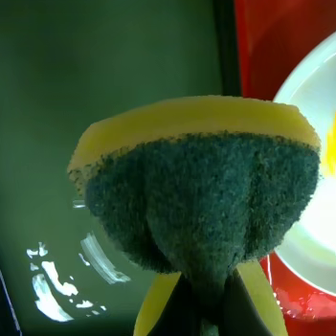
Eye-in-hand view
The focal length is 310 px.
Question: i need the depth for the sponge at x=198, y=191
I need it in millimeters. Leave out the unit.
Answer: 69

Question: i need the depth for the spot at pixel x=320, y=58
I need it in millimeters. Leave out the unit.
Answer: 173

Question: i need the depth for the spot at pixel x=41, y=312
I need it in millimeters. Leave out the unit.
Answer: 249

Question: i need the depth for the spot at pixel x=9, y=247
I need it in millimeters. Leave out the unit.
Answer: 237

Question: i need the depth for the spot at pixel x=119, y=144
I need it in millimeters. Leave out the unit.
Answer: 73

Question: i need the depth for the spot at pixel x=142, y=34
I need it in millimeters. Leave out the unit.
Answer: 187

